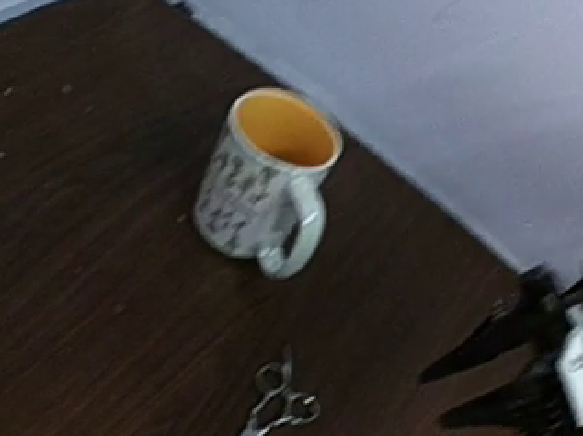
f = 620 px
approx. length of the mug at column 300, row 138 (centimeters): 14.0
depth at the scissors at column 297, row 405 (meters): 0.471
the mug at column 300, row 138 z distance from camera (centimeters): 49.4
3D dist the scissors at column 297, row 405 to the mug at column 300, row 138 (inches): 8.4
